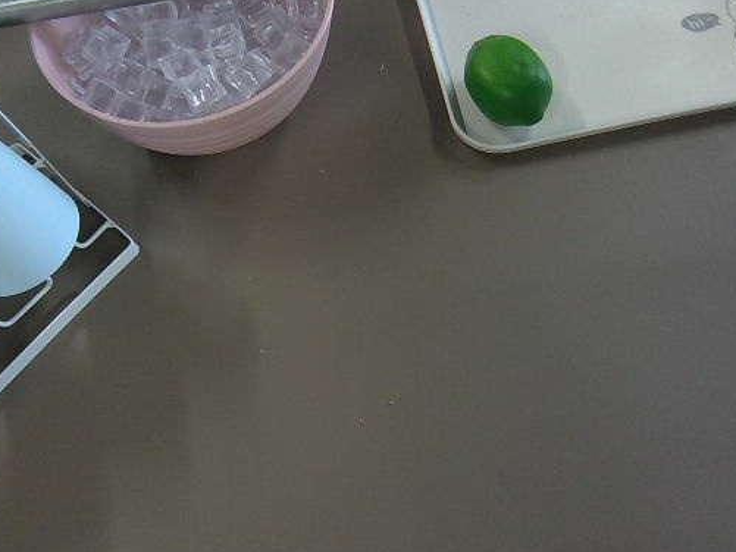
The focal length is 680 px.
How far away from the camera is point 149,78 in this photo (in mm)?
444

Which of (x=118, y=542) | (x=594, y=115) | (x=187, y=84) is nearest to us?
(x=118, y=542)

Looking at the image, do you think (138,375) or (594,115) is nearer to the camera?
(138,375)

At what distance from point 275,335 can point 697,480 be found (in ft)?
0.887

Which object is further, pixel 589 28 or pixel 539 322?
pixel 589 28

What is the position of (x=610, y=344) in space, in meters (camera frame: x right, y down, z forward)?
(0.153, 0.043, 0.442)

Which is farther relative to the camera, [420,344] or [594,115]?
[594,115]

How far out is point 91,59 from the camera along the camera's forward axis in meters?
0.450

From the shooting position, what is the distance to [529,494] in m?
0.412

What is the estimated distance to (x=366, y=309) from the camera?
455mm

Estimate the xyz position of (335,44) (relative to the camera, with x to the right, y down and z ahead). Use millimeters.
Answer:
(-25, -179, 530)

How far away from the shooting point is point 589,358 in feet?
1.442

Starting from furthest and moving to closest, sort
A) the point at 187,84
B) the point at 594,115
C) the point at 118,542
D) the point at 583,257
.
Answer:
the point at 594,115, the point at 583,257, the point at 187,84, the point at 118,542

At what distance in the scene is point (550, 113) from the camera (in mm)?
500

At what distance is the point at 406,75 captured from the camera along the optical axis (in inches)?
20.40

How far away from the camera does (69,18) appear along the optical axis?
0.455 meters

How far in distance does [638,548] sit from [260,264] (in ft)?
0.950

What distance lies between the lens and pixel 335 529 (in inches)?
16.03

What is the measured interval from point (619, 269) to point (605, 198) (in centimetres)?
5.2

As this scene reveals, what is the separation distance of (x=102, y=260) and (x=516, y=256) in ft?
0.933

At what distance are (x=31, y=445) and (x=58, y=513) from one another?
0.047 metres

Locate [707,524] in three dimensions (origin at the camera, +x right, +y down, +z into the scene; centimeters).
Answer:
(19.6, 14.4, 40.3)

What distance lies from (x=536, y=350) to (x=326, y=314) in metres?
0.137
